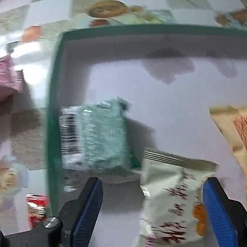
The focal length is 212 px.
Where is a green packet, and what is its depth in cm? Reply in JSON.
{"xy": [97, 137], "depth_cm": 15.5}
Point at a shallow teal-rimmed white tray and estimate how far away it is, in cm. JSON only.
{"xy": [172, 28], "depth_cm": 21.0}
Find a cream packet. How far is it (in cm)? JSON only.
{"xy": [172, 207], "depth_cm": 15.0}
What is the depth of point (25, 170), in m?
0.168
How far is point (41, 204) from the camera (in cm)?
14.9
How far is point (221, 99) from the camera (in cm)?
21.2
